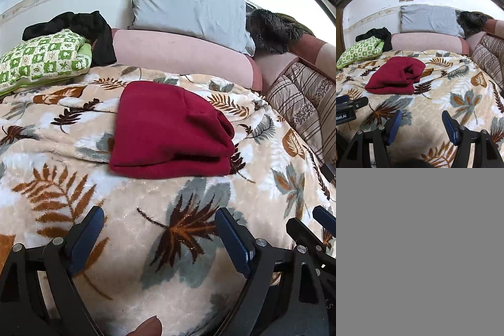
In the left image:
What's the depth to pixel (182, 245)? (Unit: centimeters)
17 centimeters or so.

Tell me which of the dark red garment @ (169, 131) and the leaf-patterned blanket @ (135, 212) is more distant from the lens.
The dark red garment is the more distant one.

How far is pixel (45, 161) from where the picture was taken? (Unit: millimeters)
Around 184 millimeters.

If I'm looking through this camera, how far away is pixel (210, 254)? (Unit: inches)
It's 7 inches away.

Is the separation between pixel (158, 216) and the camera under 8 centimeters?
no

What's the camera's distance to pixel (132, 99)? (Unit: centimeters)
The camera is 28 centimeters from pixel (132, 99).

